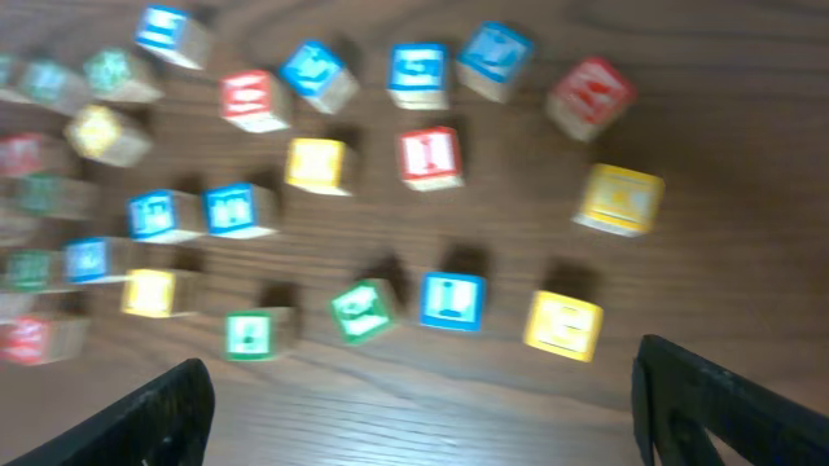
Of the yellow-framed cube at 317,172 and the yellow cube at 565,319, which one is closer to the gripper's fingertips? yellow cube
Holding the gripper in place, would the red-faced cube at 430,150 need a rightward shift to come in line with it? Return a boolean. False
Would going 8cm forward leave the gripper's fingertips short of the red-faced cube at 430,150? Return a boolean. True
With the red-faced cube at 430,150 as the fixed target, is the yellow cube at 565,319 moved down or up in the image? up
